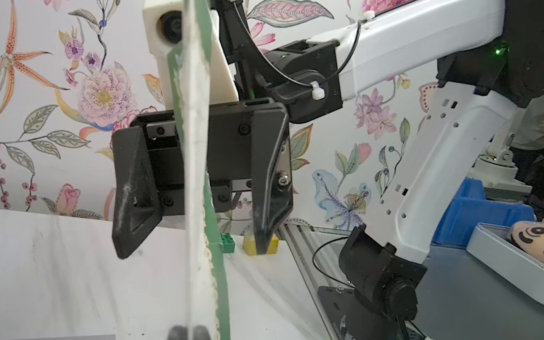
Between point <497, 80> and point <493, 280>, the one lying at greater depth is point <493, 280>.
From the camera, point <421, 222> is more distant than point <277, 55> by 0.123 meters.
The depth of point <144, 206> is 0.195 meters.
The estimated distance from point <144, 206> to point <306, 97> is 0.158 meters.
